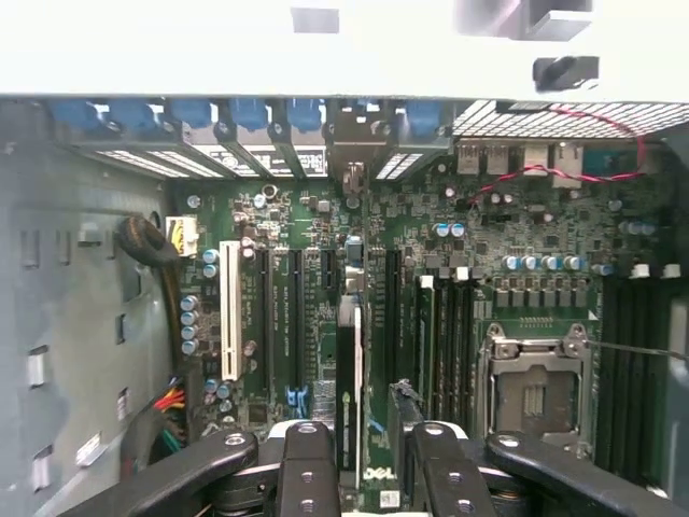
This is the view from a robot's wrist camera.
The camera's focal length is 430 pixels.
Operator: Measure how far point [326, 304] and the empty processor socket at [533, 393] are from each other. Report lengths in centimetres.
Robot: 14.9 cm
Operator: Where along the depth axis is the empty processor socket at [533, 393], counting from the camera (centimetres)?
Robot: 27.9 cm
Operator: Which is nearer to the camera, would you say: the gpu at [348, 371] or the green motherboard at [507, 231]?
Robot: the gpu
Operator: How far from the camera would you say point [326, 304] is (centimetres)?
Robot: 27.3 cm
Operator: Please determine how far apart point [226, 144] and the gpu at [348, 371] are. Report lengths in centimetres.
Robot: 11.2 cm
Operator: Estimate the distance between the camera and point [310, 70]. Report lengths in centimetres.
Robot: 11.6 cm
Operator: What's the distance to point [610, 128] from the camera position (centimetres)?
Robot: 21.3 cm
